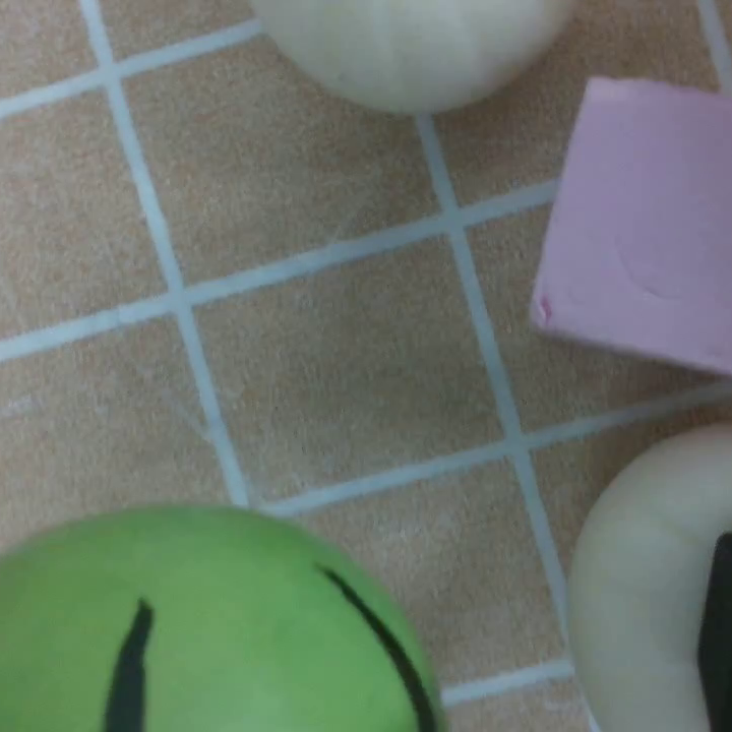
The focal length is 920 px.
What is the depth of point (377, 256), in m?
0.15
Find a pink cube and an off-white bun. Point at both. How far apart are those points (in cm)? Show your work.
Pink cube: at (709, 179), depth ≈ 11.4 cm
Off-white bun: at (727, 471), depth ≈ 12.3 cm
Offset in the image plane ≈ 3.8 cm
Depth offset = 12.3 − 11.4 = 0.9 cm
Total distance = √(offset in the image plane² + depth offset²) = √(3.8² + 0.9²) = 3.9 cm
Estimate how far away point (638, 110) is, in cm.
11.5
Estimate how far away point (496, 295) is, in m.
0.15
